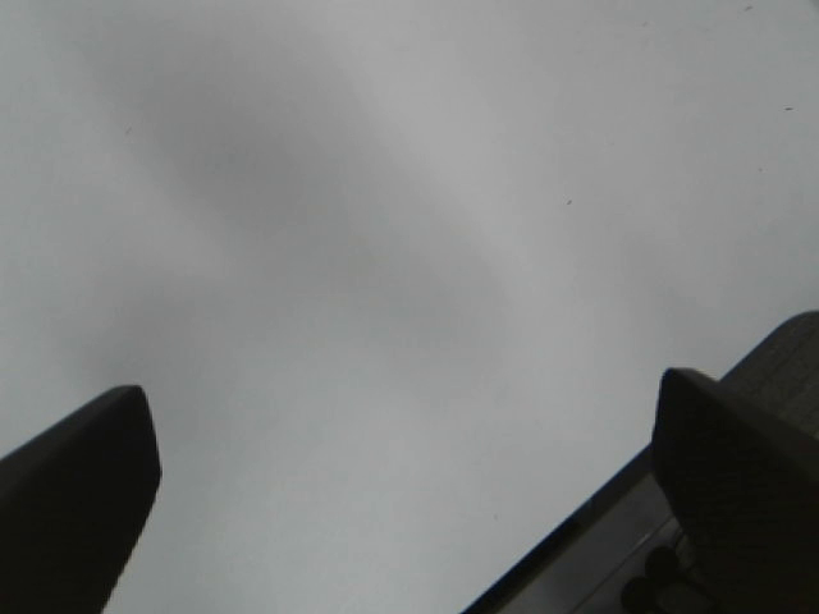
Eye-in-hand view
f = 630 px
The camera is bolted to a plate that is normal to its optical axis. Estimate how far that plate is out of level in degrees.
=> 16 deg.
